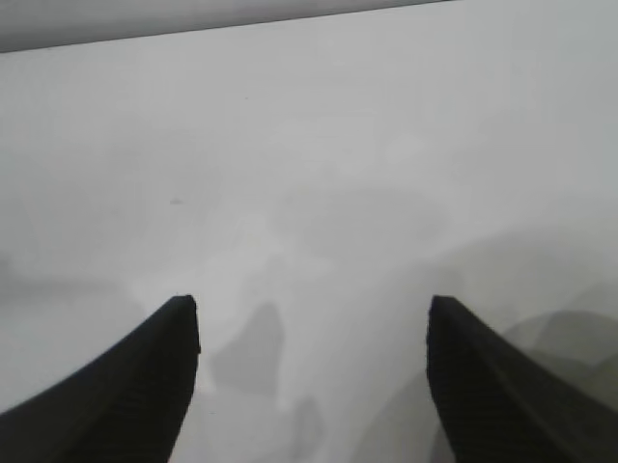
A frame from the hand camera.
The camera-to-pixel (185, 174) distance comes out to 0.258 m.
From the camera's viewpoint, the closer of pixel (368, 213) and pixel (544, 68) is pixel (368, 213).
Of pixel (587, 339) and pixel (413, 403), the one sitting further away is pixel (587, 339).
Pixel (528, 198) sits 0.334 m from the camera.
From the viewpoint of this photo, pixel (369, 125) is 0.308 m away.
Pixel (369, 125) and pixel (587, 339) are 0.191 m apart.
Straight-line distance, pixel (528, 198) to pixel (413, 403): 0.160 m.
